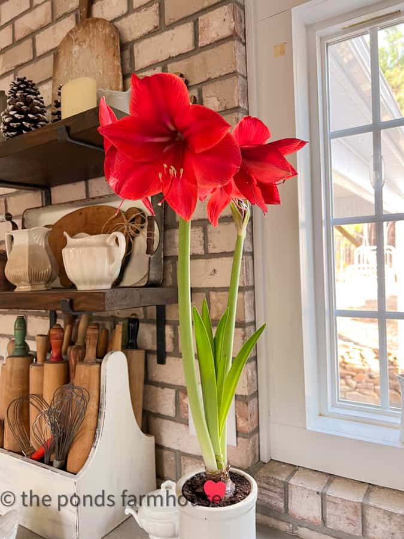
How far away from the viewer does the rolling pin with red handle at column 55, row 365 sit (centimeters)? ~136.3 cm
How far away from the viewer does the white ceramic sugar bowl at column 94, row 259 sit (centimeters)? ~125.4 cm
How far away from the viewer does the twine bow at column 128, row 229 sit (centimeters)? ~140.3 cm
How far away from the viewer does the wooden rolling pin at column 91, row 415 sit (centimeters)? ~129.7 cm
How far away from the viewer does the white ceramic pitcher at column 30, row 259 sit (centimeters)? ~140.1 cm
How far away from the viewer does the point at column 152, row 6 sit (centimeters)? ~143.0 cm
